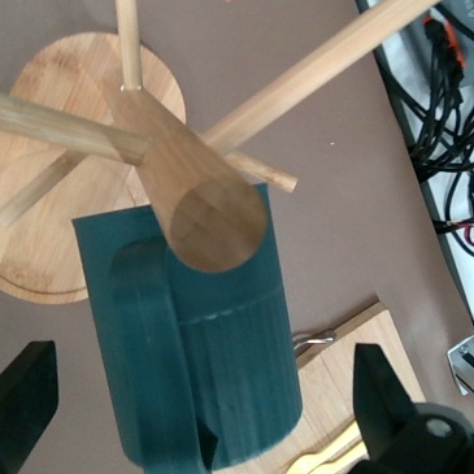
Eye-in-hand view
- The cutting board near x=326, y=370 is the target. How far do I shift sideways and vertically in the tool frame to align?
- right by 10.2cm and down by 16.0cm
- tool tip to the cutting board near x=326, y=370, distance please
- 38.5cm
